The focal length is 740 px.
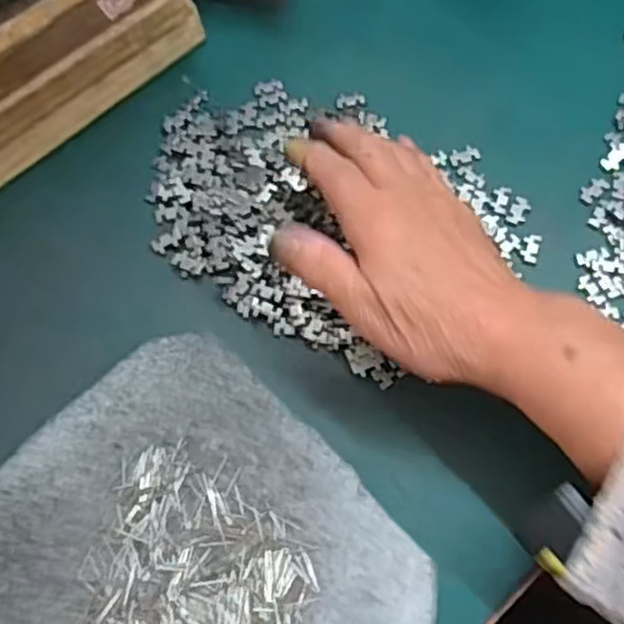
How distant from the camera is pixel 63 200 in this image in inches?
18.11

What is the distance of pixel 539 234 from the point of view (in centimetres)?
40.9

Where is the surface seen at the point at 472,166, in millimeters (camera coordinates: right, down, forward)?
(95, -85, 433)

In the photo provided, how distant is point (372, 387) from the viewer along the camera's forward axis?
38.3 centimetres

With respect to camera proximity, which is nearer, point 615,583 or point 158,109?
point 615,583

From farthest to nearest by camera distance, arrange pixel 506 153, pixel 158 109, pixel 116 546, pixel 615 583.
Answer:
pixel 158 109 > pixel 506 153 > pixel 116 546 > pixel 615 583

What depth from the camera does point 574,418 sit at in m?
0.29

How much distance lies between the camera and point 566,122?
1.446ft

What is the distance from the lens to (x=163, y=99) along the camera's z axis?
484 mm

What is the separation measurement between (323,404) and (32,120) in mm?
231

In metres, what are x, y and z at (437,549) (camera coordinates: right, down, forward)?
(0.060, 0.113, 0.342)

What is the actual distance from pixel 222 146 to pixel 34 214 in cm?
11.4

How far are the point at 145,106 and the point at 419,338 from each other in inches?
10.15

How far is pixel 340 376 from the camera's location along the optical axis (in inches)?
15.20

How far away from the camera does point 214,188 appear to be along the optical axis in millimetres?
439

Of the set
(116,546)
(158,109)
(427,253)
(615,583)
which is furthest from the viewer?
(158,109)

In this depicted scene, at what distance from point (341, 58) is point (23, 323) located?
0.820 ft

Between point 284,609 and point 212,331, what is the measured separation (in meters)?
0.15

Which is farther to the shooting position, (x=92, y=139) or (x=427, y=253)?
(x=92, y=139)

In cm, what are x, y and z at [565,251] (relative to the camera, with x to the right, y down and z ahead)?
(14.2, -3.4, 40.3)

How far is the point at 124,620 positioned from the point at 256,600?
0.06 meters

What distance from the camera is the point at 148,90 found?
1.600 feet
